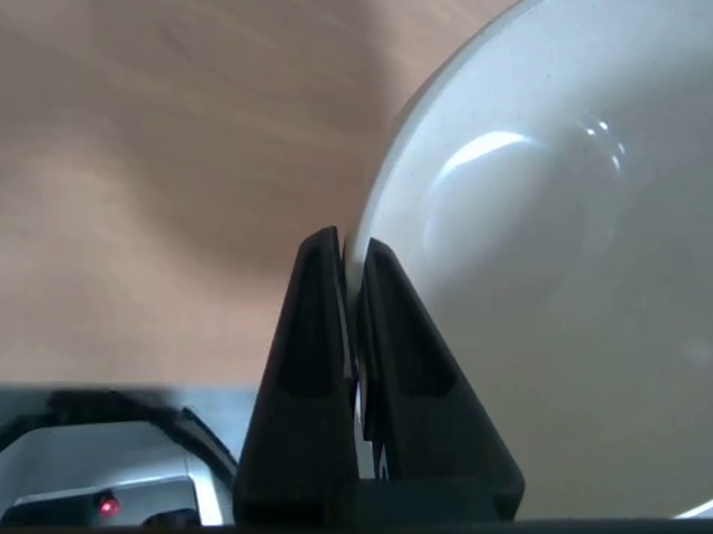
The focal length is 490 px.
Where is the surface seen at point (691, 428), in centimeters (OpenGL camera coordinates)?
(10.1, -4.9, -15.9)

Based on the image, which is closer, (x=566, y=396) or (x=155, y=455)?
(x=566, y=396)

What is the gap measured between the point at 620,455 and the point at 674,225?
2.96 inches

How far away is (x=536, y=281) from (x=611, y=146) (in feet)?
0.157

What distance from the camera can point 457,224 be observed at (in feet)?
0.516

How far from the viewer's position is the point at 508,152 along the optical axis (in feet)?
0.511

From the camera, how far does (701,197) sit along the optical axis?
164mm

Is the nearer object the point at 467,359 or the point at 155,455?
the point at 467,359

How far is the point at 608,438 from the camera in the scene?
16.0cm

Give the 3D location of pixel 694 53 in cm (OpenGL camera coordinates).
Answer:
(9.0, 5.8, -14.2)

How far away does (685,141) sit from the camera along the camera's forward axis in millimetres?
159

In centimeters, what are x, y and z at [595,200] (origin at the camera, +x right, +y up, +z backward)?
(7.8, 2.2, -17.0)

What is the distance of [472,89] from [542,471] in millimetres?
113

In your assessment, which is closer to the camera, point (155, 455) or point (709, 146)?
point (709, 146)

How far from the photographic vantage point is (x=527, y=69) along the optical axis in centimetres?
13.4

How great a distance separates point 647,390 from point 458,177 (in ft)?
0.307

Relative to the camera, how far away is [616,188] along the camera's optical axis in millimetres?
169

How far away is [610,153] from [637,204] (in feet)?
0.066

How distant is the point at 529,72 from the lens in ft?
0.444

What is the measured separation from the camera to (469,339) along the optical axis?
6.44 inches
